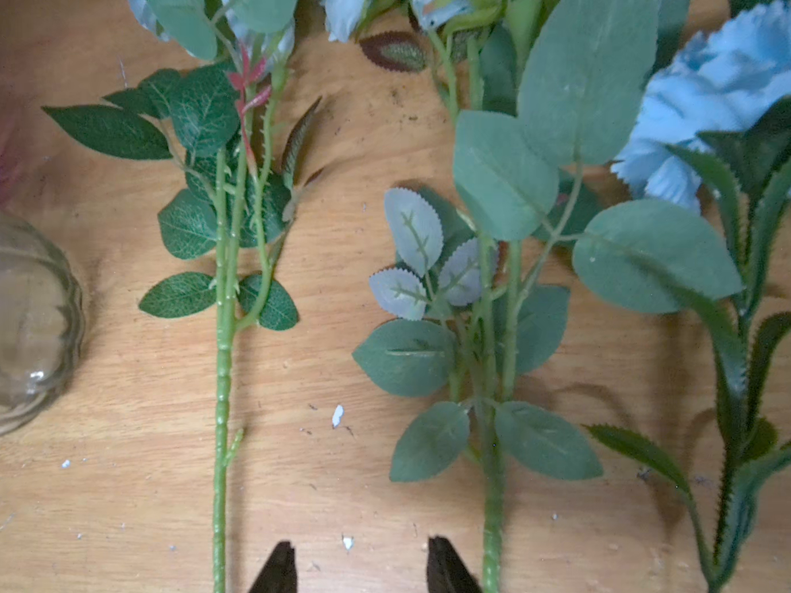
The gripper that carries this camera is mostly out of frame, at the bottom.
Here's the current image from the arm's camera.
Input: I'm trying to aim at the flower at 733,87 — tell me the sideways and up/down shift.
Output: right: 4.0 in, up: 3.9 in
